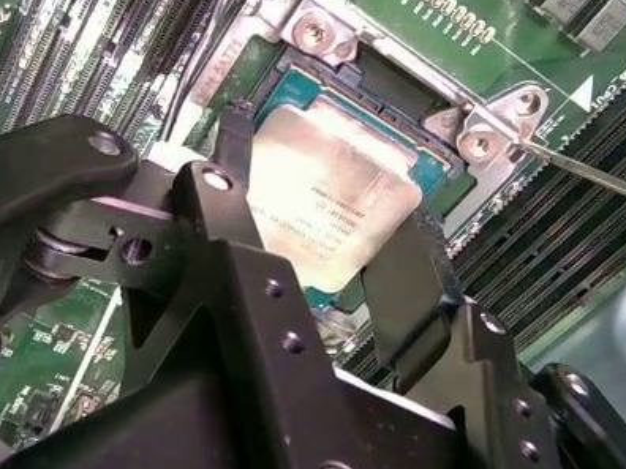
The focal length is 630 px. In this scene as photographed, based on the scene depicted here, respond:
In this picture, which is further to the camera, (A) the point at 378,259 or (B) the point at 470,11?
(A) the point at 378,259

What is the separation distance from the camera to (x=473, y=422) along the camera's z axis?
0.304ft

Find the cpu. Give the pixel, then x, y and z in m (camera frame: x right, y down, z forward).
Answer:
(329, 191), at (0.004, -0.010, 0.149)

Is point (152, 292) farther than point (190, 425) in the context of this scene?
Yes

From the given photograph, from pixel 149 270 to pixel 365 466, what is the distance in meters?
0.05

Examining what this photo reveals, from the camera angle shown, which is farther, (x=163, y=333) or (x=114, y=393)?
(x=114, y=393)

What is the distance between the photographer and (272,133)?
140 mm

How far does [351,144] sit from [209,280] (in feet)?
0.22

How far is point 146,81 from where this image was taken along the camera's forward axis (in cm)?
13.7

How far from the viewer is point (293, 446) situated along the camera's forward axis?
6.4 centimetres

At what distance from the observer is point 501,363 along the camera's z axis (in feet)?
0.36

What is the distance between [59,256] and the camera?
0.10 m

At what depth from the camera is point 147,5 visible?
5.05 inches

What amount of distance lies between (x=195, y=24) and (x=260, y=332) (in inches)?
3.20

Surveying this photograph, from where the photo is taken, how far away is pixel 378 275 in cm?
15.3

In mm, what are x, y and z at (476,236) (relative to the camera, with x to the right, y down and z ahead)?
(42, 0, 167)

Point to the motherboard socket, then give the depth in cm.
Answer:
(305, 24), 12.8 cm

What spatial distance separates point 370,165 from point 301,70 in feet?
0.09

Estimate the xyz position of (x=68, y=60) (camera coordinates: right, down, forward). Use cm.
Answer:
(-5.3, -3.8, 13.3)
